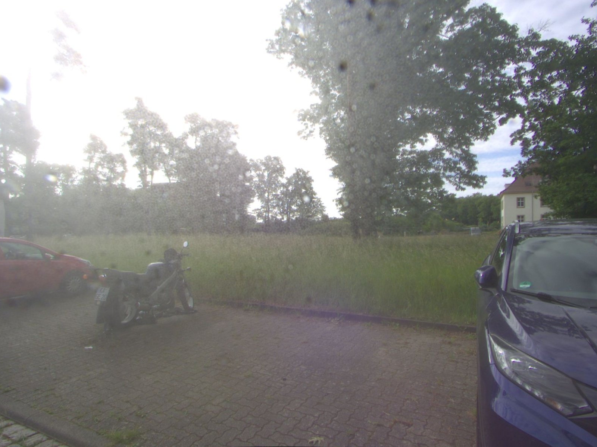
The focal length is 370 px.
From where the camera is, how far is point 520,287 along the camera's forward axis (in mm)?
2724

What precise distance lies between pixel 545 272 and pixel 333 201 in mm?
25010

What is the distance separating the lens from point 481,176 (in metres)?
26.0

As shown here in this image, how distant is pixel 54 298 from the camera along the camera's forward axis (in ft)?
27.2

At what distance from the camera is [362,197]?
2148 cm

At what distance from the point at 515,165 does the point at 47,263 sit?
160 feet

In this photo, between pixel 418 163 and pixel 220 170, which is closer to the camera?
pixel 418 163

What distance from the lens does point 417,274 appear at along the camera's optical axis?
6.93 meters

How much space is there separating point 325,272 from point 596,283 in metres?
4.38

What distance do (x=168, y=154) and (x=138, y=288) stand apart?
67583 millimetres

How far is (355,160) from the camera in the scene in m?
20.4

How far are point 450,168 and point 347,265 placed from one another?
2280cm

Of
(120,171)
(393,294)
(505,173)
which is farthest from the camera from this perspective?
(120,171)

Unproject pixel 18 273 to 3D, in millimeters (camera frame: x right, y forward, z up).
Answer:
(-5922, 7419, -1029)

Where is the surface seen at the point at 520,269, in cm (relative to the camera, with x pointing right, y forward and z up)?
(171, 293, -34)

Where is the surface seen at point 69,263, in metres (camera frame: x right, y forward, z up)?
(-5.49, 8.47, -0.91)

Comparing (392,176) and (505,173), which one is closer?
(392,176)

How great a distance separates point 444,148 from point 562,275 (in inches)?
976

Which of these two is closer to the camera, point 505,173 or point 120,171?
point 505,173

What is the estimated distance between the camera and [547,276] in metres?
3.57

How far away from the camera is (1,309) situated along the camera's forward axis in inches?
277

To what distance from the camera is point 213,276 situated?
8.05 m

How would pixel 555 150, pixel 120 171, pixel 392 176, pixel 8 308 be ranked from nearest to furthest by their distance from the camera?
pixel 8 308 → pixel 392 176 → pixel 555 150 → pixel 120 171
